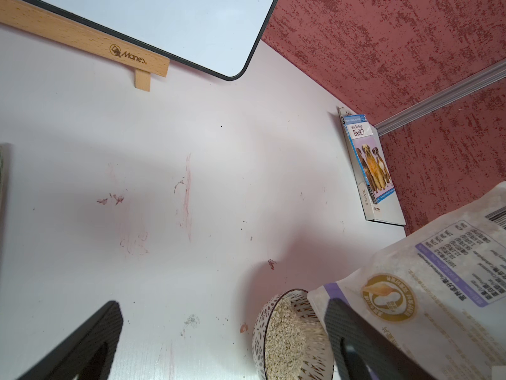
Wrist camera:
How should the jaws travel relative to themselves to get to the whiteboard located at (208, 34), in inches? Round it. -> 1 inch to the left; 5 inches up; 10 inches forward.
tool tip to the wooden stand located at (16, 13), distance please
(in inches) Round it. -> 11 inches.
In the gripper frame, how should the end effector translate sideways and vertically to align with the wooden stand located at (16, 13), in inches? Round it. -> In the gripper frame, pointing the fingers straight at the wooden stand located at (16, 13) calls for a shift of 7 inches left and 5 inches up.
